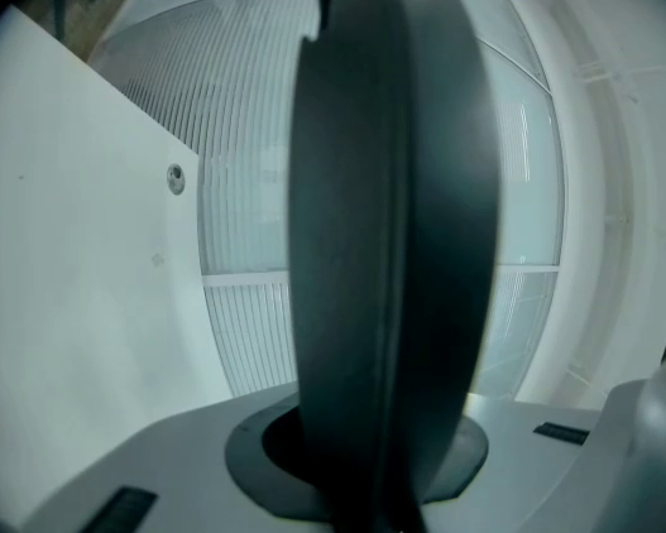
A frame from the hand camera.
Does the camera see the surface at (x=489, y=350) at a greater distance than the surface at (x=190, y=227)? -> Yes
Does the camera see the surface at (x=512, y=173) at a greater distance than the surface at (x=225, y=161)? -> Yes
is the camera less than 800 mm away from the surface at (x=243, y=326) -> Yes
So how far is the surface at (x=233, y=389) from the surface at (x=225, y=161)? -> Approximately 666 mm.
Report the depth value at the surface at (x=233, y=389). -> Estimated at 511 mm.
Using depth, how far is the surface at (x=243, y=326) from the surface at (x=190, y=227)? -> It comes to 287 mm.
